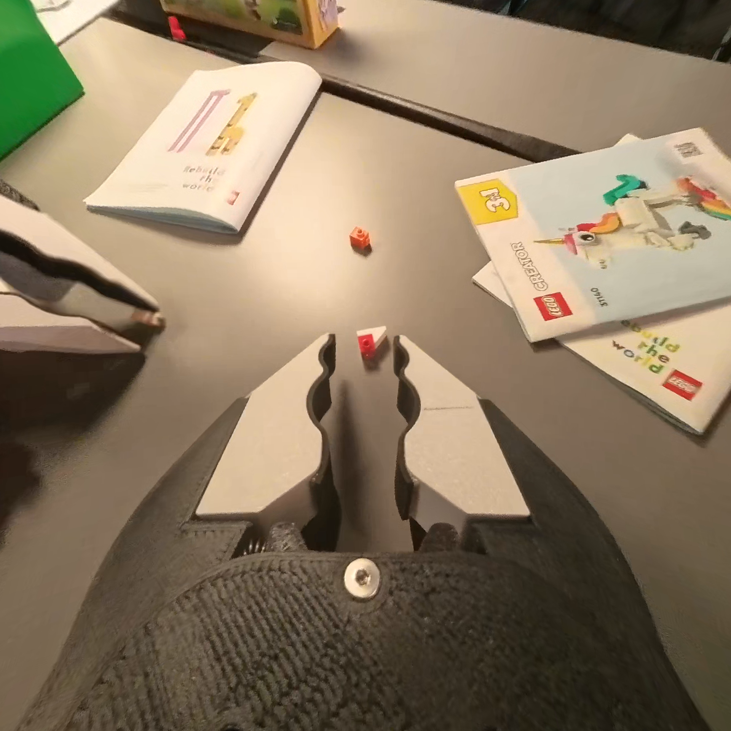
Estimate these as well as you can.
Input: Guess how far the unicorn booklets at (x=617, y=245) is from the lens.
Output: Around 17.8 centimeters
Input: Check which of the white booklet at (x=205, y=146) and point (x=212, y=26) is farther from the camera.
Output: Point (x=212, y=26)
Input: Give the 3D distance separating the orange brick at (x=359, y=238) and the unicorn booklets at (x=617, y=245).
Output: Around 15.0 centimeters
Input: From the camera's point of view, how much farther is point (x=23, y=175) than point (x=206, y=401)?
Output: Around 8.0 centimeters
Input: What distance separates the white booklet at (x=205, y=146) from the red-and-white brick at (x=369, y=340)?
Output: Around 19.7 centimeters
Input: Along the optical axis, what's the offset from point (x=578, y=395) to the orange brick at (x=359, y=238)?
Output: Around 3.6 centimeters
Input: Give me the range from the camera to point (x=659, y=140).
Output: Around 20.9 centimeters
